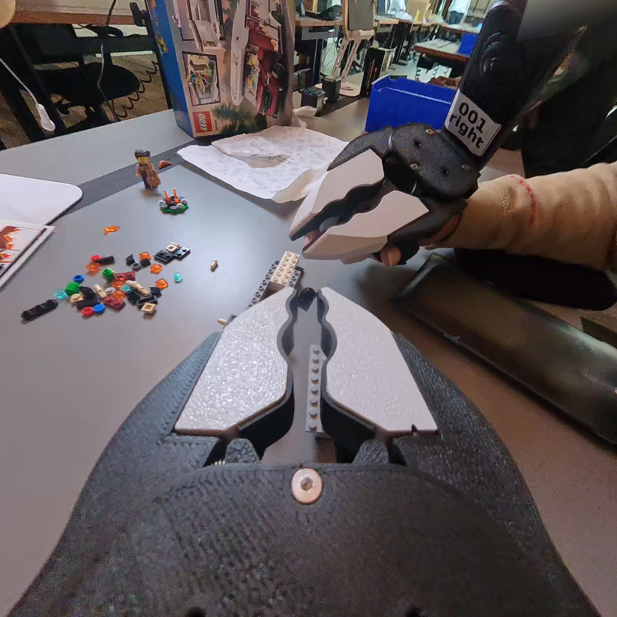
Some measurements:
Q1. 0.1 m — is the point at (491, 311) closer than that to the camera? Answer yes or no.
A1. No

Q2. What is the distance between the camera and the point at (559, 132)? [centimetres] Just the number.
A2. 76.8

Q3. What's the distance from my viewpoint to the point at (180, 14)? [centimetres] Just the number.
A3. 35.9

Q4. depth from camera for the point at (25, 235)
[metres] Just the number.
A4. 0.256

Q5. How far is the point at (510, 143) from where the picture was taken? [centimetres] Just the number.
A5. 74.3

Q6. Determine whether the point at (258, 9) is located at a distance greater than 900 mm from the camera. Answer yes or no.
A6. No

